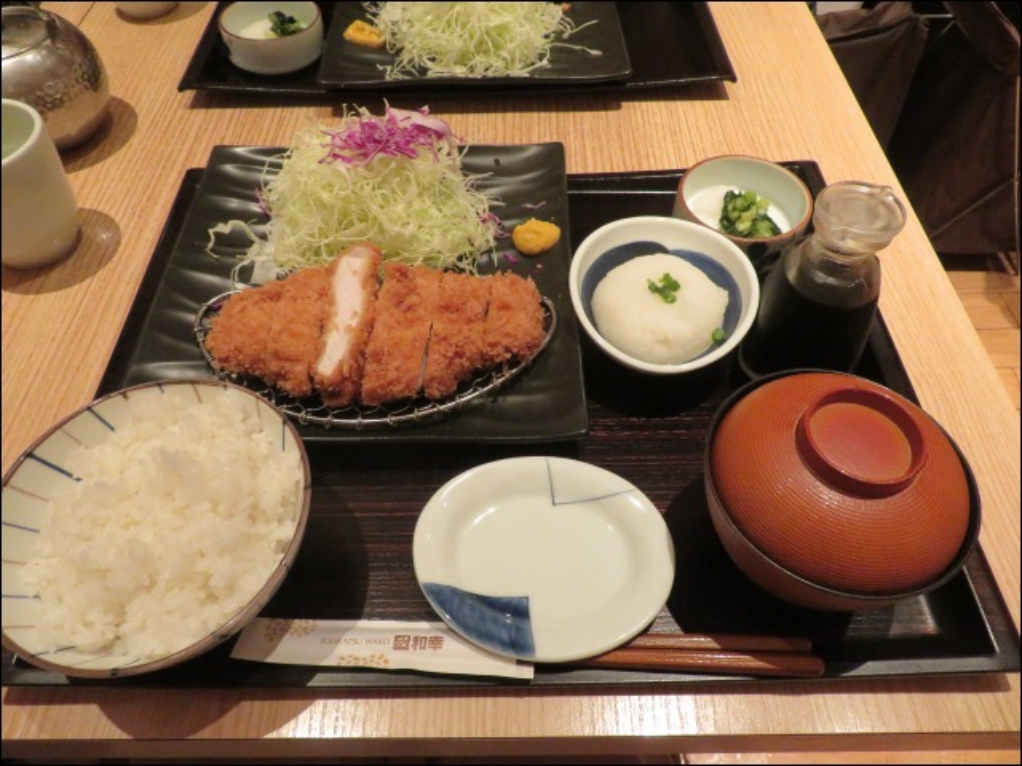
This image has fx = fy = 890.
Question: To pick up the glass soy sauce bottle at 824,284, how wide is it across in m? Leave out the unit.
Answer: 0.057

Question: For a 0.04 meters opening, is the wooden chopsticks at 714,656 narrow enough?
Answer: yep

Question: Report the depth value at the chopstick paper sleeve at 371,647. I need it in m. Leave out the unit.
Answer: 0.399

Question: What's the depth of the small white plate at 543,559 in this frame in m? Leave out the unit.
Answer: 0.425

